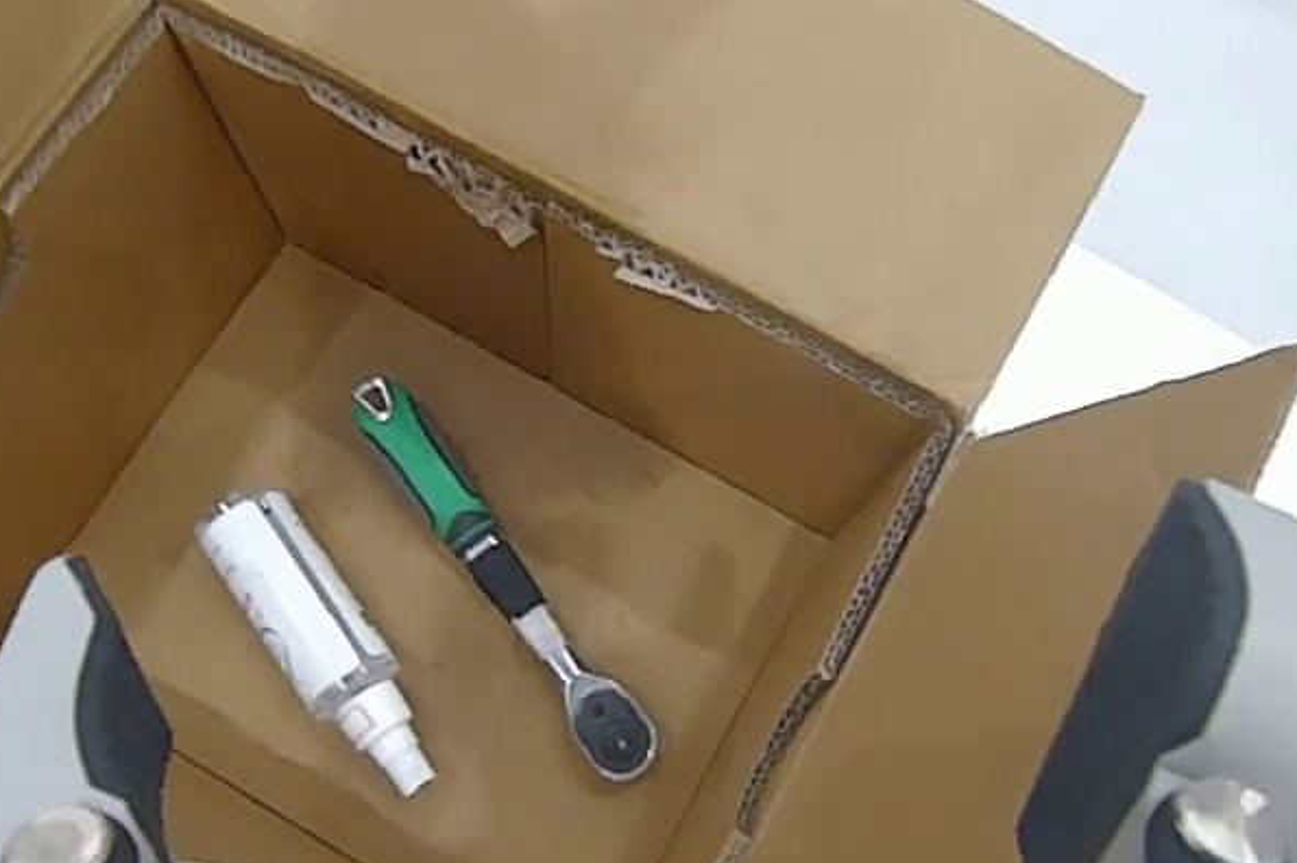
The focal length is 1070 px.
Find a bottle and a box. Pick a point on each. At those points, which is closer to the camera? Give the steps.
Bottle: pixel (306, 630), depth ≈ 42.0 cm
Box: pixel (655, 22), depth ≈ 33.2 cm
Compare the depths: 33.2 < 42.0
Answer: box
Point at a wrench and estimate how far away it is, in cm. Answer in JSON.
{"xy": [495, 569], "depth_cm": 43.7}
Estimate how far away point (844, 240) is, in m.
0.32
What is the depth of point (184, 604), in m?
0.45
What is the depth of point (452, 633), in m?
0.46
